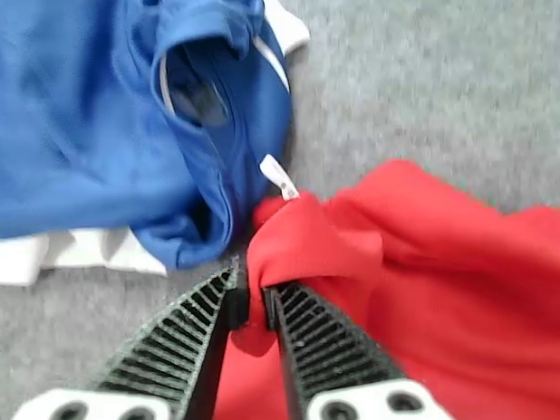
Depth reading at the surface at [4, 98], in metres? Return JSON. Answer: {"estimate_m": 0.185}
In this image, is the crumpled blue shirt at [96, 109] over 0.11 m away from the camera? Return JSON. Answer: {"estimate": true}
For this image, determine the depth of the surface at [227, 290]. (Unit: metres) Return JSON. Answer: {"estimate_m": 0.119}
